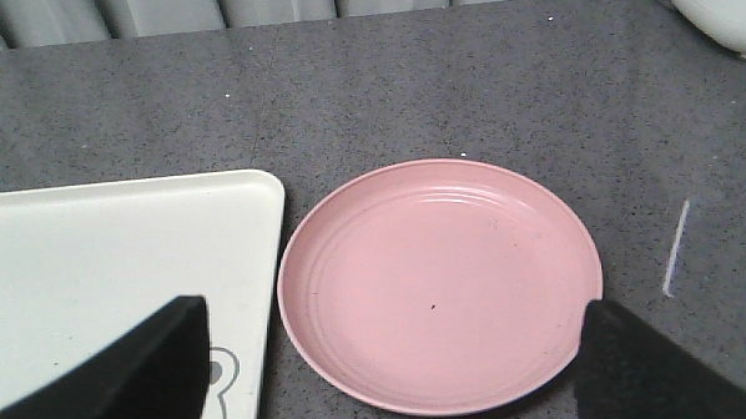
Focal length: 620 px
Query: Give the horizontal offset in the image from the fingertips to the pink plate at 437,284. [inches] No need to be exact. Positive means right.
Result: 1
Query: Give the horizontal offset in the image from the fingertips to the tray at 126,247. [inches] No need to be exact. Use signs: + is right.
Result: -8
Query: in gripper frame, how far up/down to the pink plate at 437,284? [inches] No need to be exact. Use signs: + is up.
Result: -5
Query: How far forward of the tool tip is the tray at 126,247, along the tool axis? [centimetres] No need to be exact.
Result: 31
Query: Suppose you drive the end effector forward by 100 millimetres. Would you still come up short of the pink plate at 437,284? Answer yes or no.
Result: Yes.
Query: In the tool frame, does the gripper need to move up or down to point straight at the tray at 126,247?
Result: down
